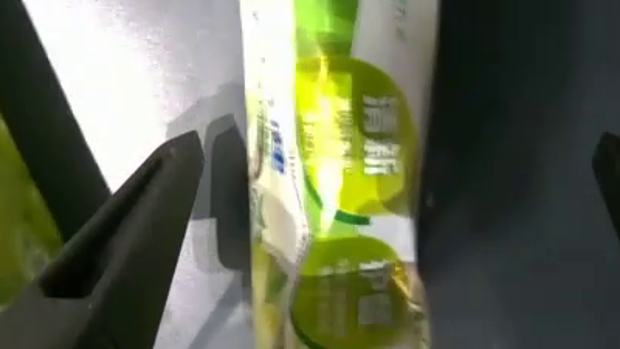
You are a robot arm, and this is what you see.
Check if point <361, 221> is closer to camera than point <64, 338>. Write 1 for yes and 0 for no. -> 0
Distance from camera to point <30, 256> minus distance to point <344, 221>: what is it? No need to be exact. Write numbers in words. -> One inch.
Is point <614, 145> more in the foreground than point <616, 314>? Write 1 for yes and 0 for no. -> 1
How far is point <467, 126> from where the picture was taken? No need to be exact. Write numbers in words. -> Seven inches.
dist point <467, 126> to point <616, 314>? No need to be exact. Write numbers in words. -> Four inches.
